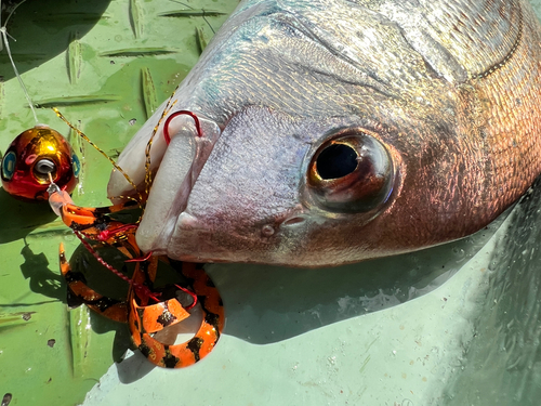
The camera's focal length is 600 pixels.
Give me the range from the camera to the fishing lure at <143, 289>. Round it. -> I'd estimate 19 cm.
